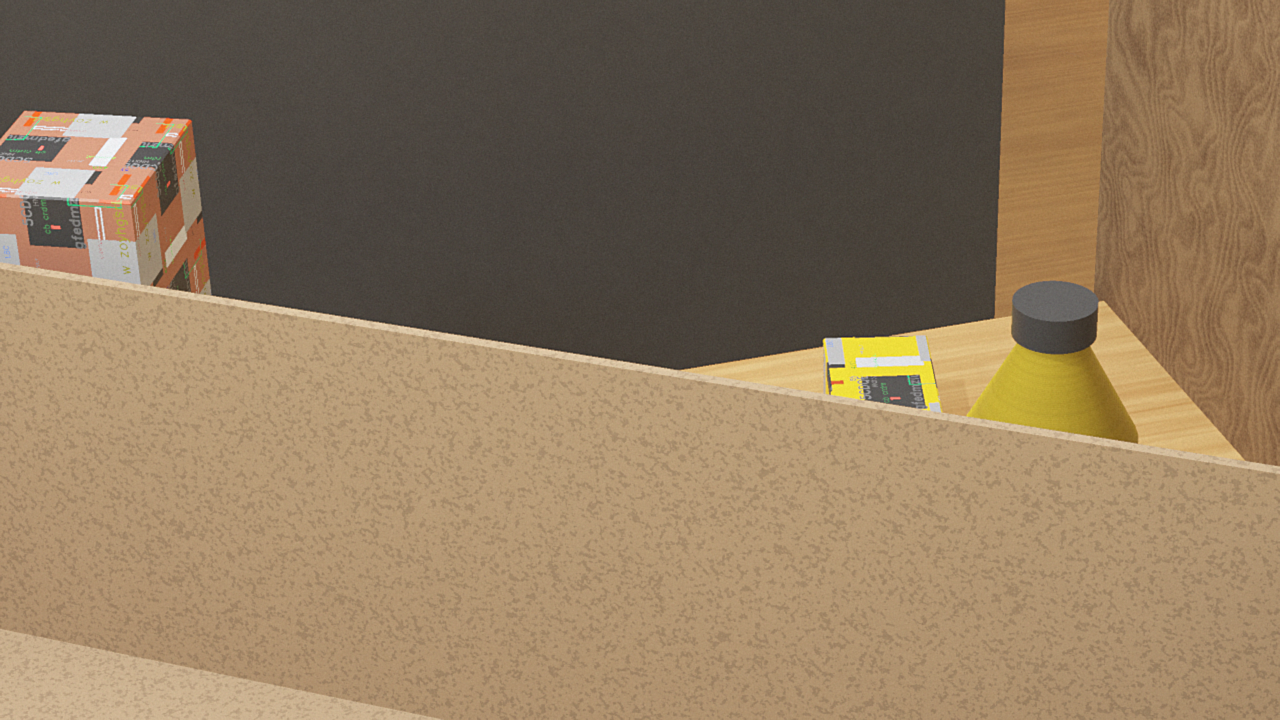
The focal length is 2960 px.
distance camera to point <946, 563> = 1006 mm
point <564, 507> or point <283, 205> nearer camera = Point <564, 507>
which farther point <360, 604> vs point <638, 361> = Point <638, 361>
